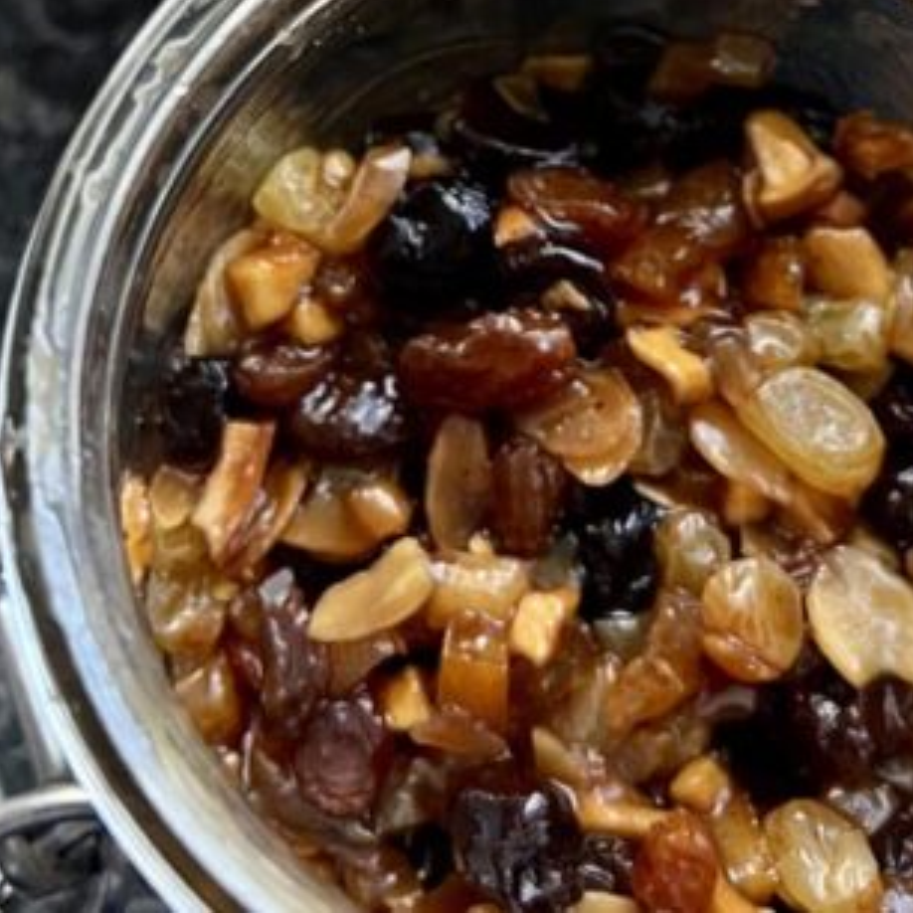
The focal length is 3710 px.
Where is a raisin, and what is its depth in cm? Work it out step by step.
Location: (484, 362)
Edge pixels: (398, 377), (571, 347)
Size in the image = sqrt((571 - 398)^2 + (377 - 347)^2) = 176 px
Actual size ≈ 1.5 cm
Depth = focal length * actual size / size in the image = 3710 * 1.5 / 176 = 31.6 cm
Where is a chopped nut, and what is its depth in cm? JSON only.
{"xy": [875, 625], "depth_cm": 31.2}
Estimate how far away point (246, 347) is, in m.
0.323
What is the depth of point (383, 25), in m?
0.332
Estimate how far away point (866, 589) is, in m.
0.314
